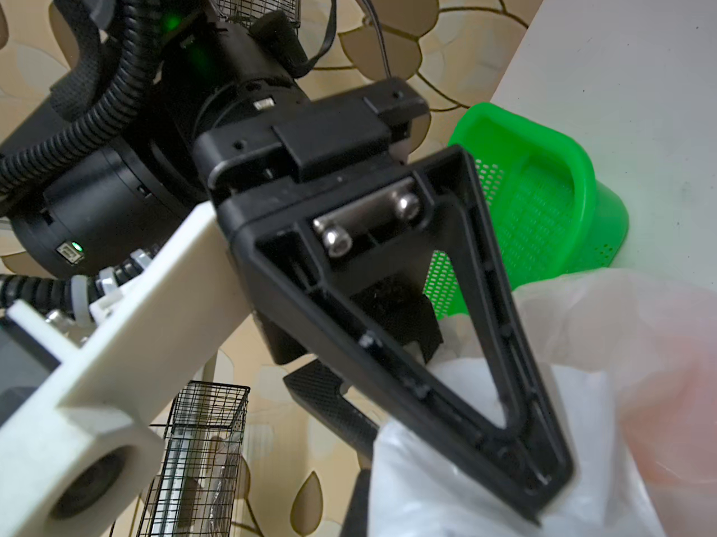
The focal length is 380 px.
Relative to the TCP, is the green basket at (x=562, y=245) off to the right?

yes

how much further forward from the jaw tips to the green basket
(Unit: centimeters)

21.5 cm

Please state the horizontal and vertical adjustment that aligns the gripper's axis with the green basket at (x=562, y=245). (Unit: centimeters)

right: 14.3 cm; down: 2.7 cm

